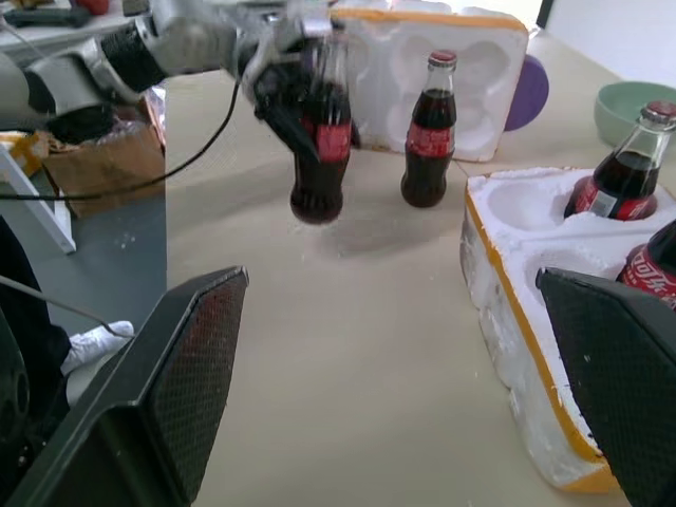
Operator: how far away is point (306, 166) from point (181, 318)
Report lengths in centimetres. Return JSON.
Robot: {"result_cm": 31.8}
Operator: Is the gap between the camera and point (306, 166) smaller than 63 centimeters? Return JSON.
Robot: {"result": true}
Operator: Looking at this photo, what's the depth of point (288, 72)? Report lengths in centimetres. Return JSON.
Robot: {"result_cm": 34.4}
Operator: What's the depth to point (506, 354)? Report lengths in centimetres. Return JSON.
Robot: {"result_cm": 32.4}
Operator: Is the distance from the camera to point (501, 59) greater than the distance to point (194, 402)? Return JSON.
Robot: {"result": true}
